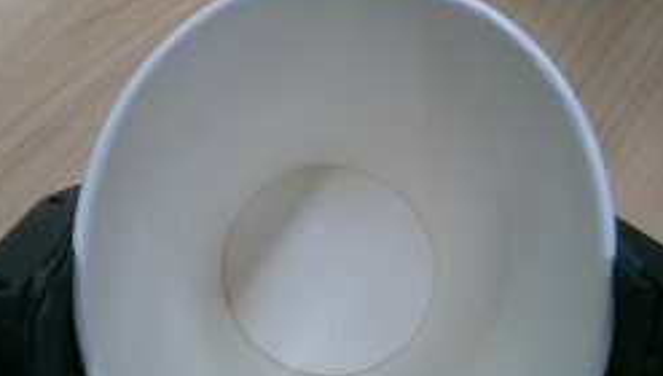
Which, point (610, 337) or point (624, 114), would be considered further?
point (624, 114)

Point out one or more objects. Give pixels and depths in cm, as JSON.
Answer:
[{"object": "cup", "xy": [339, 159], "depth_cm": 13.5}]

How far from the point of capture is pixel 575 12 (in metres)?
0.226

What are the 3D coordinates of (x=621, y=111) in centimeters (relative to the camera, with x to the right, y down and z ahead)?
(9.7, -2.6, 21.4)

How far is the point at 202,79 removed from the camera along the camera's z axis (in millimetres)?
89

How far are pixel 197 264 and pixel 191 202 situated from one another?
0.016 m

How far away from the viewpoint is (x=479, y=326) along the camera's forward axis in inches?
4.04

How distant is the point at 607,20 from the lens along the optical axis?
0.747ft

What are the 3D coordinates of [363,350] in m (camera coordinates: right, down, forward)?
(0.007, 0.036, 0.129)

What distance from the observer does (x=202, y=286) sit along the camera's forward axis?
117 mm

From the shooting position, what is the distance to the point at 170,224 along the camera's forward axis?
0.097 m

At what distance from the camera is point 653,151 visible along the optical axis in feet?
0.691

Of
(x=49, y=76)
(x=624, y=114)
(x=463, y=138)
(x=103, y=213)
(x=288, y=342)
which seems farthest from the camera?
(x=624, y=114)

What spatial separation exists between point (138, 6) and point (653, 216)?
184 mm

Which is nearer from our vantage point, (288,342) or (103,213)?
(103,213)

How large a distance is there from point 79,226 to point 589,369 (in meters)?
0.070

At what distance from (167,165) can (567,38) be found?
6.95 inches

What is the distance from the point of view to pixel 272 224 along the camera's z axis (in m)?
0.136
